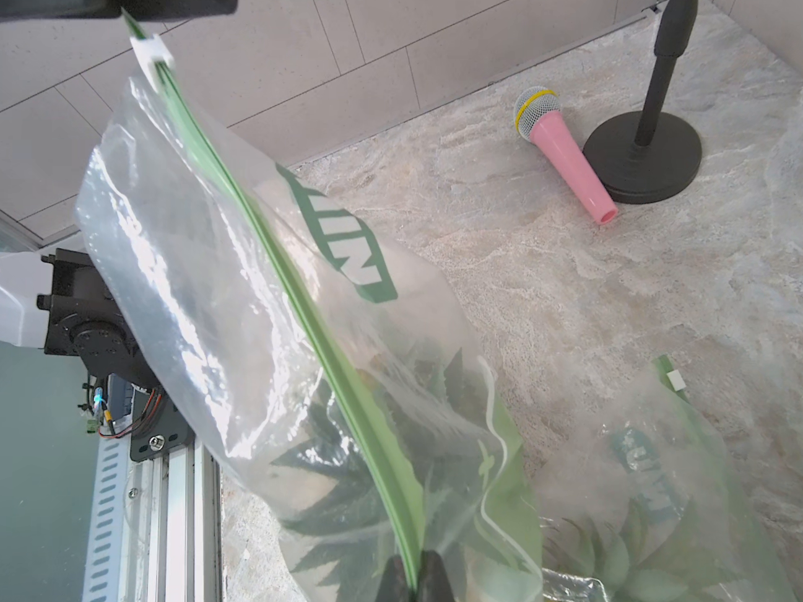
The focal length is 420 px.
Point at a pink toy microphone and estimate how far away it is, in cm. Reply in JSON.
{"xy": [542, 128], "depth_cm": 46.3}
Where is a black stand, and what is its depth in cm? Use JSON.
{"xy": [641, 151], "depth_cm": 44.4}
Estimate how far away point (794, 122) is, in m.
0.432
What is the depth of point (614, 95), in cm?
51.0
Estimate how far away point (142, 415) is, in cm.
45.9
